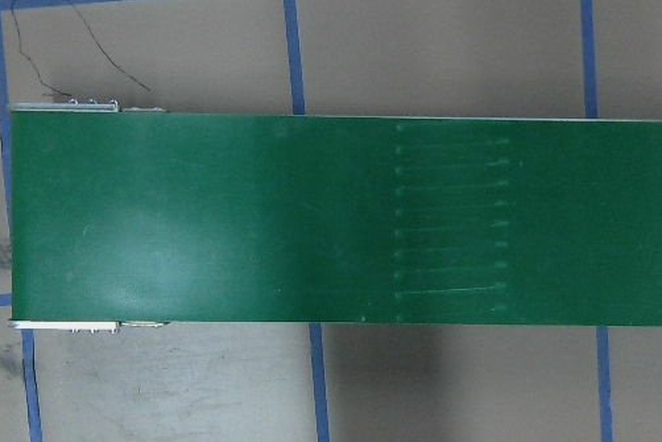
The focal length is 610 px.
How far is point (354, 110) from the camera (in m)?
0.509
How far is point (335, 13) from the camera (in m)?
0.505
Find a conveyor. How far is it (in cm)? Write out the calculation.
Pixel: (268, 222)
Edge pixels: (363, 322), (364, 118)
Size in the image = sqrt((364 - 363)**2 + (322 - 118)**2) = 204 px
Actual size ~ 14.9 cm
Depth = focal length * actual size / size in the image = 610 * 14.9 / 204 = 44.6 cm
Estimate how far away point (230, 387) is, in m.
0.519
